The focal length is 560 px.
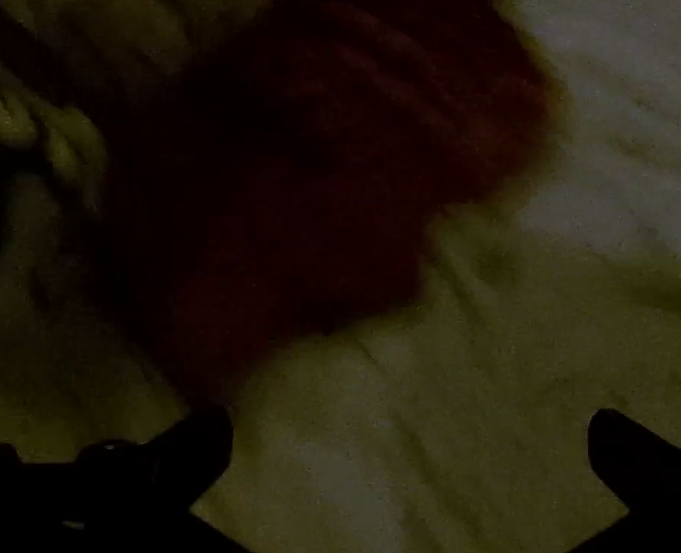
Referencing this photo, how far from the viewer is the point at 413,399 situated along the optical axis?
0.25 meters

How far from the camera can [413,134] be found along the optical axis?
26.9 cm

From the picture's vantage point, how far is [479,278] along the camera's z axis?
0.29 m

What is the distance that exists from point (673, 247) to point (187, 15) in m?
0.28

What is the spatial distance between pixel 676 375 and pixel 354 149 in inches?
7.33

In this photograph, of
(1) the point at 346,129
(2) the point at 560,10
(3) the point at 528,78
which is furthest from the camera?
(2) the point at 560,10

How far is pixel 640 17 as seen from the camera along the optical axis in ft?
1.44

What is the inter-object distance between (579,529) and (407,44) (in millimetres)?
232

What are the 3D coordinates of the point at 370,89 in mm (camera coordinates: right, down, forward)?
(13, -89, 256)

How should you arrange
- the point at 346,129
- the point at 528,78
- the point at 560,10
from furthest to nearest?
the point at 560,10, the point at 528,78, the point at 346,129

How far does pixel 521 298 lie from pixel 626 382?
70 millimetres

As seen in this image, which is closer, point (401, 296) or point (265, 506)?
point (265, 506)

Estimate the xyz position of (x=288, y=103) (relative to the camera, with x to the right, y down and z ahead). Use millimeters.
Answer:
(-25, -80, 252)

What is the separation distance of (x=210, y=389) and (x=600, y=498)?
183 millimetres

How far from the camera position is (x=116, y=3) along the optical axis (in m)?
0.19

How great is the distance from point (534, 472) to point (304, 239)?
0.15 m

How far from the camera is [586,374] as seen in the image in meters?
0.23

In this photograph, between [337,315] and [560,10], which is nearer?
[337,315]

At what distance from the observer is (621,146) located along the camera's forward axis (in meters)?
0.34

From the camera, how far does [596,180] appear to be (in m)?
0.32

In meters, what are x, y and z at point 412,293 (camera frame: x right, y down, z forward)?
(0.037, 0.009, 0.292)

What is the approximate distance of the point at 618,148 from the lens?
338mm
